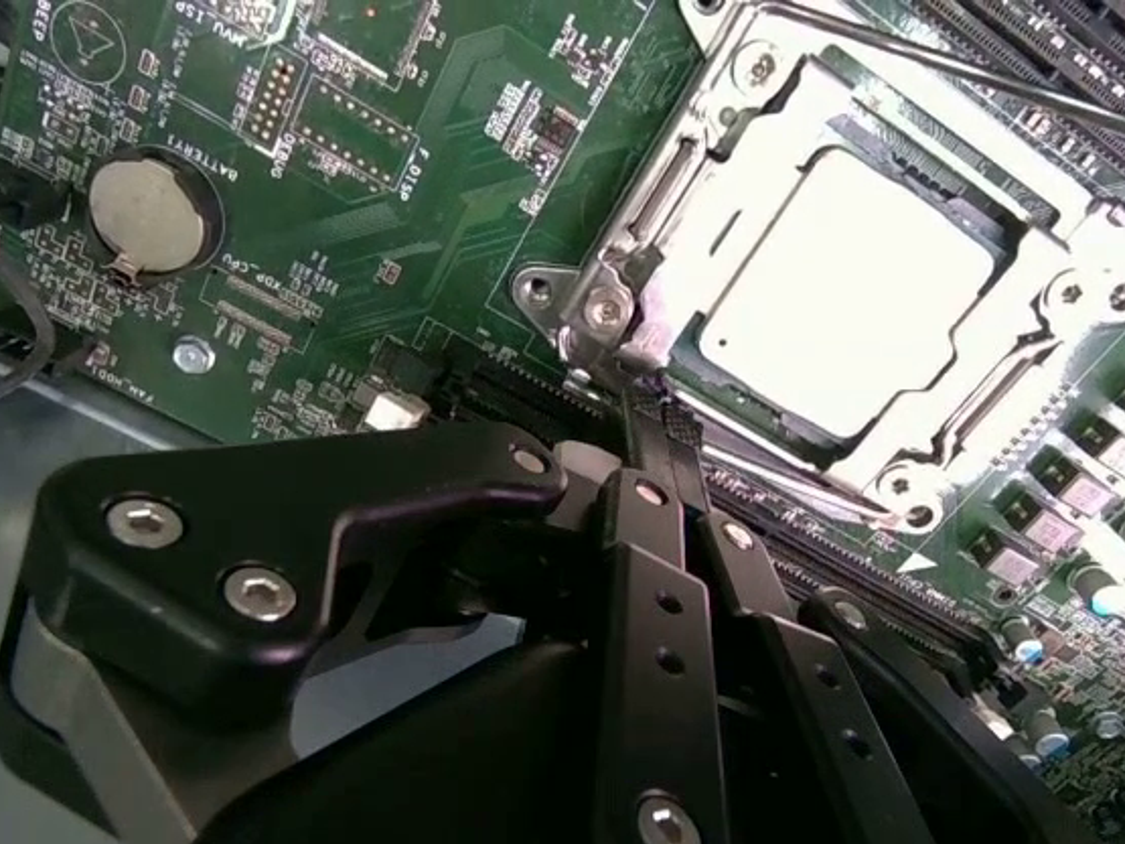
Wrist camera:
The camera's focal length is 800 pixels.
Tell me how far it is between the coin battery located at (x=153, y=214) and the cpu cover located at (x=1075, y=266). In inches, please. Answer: Approximately 6.4 inches
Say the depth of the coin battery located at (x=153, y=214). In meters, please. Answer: Approximately 0.140 meters
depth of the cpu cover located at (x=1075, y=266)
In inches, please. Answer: Approximately 5.6 inches
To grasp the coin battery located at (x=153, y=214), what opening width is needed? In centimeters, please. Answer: Approximately 2.4 centimeters
